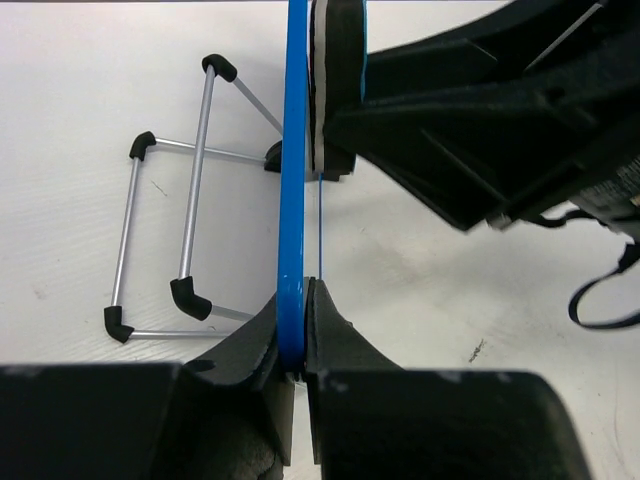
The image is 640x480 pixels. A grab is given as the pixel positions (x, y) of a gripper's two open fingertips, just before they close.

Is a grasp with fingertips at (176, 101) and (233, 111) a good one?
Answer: Yes

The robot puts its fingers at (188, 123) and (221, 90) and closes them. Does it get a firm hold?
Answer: No

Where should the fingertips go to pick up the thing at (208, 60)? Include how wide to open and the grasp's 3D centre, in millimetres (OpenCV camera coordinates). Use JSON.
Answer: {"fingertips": [[187, 69], [247, 80]], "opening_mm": 53, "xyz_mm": [-90, -153, 354]}

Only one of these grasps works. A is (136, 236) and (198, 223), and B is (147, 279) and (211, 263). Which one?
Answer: B

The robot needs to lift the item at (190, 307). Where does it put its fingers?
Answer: [[152, 293], [209, 278]]

